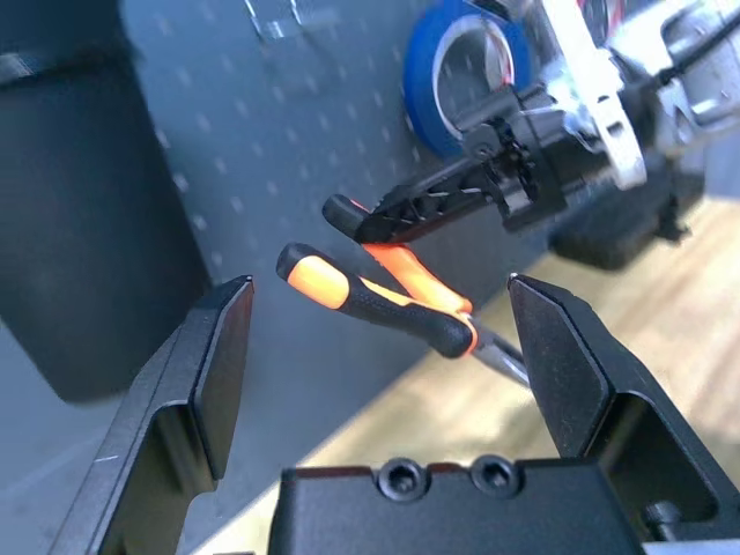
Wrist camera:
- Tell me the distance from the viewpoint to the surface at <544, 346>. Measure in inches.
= 4.2
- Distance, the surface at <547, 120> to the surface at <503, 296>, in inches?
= 11.2
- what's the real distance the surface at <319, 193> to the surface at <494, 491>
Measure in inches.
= 9.6
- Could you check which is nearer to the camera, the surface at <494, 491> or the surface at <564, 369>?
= surface at <494, 491>
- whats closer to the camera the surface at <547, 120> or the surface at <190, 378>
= surface at <190, 378>
